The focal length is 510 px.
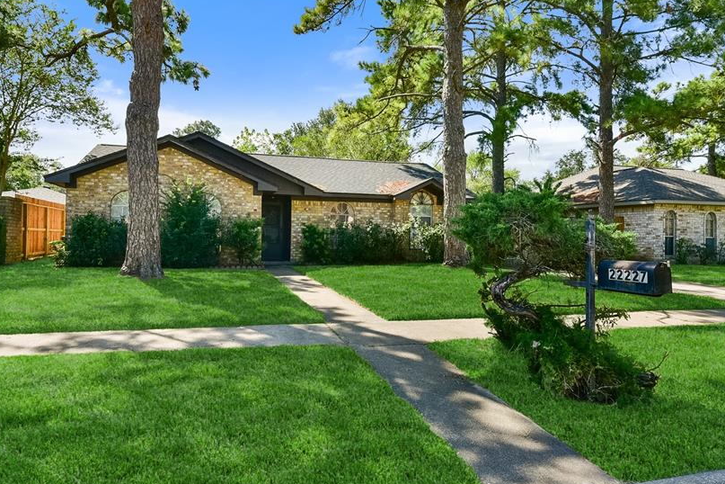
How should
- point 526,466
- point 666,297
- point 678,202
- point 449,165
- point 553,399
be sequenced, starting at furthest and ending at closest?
point 678,202 → point 449,165 → point 666,297 → point 553,399 → point 526,466

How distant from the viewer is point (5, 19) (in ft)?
59.9

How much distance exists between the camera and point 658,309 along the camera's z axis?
967 cm

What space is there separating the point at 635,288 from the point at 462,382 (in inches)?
70.4

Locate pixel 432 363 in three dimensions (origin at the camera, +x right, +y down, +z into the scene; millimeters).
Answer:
(766, 1345, 5702)

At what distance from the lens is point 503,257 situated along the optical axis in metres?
5.19

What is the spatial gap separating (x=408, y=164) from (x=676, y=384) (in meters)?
18.9

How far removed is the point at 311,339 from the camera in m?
6.69

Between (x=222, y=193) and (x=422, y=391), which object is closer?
(x=422, y=391)

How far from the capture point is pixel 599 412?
4337 mm

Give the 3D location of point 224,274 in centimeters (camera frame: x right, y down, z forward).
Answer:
(-363, 85, 1311)

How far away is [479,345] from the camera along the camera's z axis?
252 inches

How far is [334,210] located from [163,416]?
15157 mm

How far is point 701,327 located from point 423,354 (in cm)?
480

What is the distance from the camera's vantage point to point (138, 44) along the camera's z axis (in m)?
12.3

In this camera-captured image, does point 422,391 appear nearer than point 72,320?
Yes

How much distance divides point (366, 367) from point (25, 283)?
887 cm

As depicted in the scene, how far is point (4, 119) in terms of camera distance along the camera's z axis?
2178 cm

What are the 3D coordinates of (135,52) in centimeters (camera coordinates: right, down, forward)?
(-577, -480, 1242)

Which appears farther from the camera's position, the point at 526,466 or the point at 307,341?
the point at 307,341

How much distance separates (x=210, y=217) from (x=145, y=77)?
4897mm

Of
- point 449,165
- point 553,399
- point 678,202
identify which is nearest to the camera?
point 553,399

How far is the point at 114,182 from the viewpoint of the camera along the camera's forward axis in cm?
1568
